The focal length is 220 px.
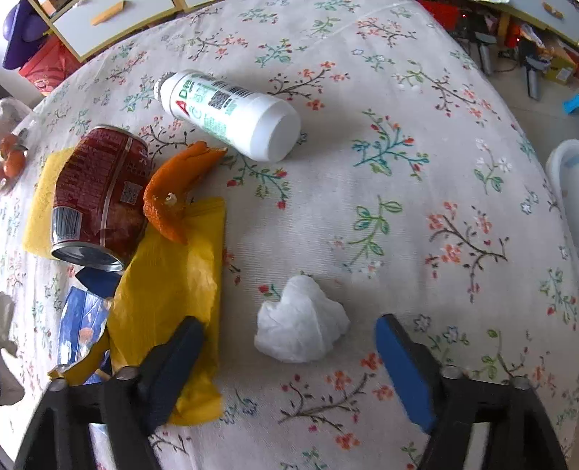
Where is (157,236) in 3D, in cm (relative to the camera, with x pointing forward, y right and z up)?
(11.3, -6.4, 0.3)

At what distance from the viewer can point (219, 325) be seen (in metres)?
0.109

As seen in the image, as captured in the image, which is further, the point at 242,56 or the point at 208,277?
the point at 242,56

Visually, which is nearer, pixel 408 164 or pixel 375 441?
pixel 375 441

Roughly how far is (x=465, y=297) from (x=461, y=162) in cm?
7.4

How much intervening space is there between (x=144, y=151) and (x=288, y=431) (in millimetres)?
172

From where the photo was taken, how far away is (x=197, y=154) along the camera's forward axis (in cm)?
12.1

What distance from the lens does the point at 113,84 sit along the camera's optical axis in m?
0.181

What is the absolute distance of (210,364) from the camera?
0.319ft

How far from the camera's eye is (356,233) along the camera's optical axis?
0.112 m

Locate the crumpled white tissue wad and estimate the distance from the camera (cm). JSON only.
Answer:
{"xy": [301, 319], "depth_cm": 10.2}

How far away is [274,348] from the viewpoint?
101 millimetres

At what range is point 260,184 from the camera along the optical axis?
12.5cm

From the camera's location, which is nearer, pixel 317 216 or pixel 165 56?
pixel 317 216

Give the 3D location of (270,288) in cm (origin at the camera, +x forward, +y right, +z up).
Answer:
(11.1, -0.8, -2.0)

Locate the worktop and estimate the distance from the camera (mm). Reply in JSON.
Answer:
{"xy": [416, 173], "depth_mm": 116}

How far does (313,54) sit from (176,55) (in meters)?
0.133

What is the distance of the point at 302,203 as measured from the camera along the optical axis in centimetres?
12.0
